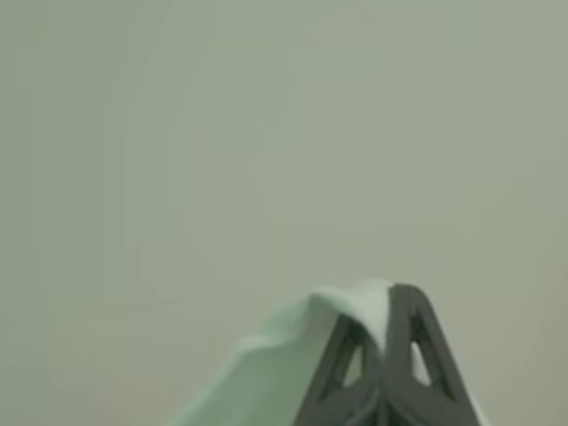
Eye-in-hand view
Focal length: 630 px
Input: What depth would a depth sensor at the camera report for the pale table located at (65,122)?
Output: Approximately 26.0 cm.
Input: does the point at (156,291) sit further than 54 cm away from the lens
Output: No.
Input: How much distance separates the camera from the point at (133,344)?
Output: Approximately 27.7 cm.
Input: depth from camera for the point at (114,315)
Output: Approximately 27.3 cm.
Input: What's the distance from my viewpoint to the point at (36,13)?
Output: Approximately 25.3 cm.
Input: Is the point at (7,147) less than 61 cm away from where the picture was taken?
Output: Yes.
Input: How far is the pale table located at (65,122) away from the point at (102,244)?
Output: Approximately 5.1 cm.
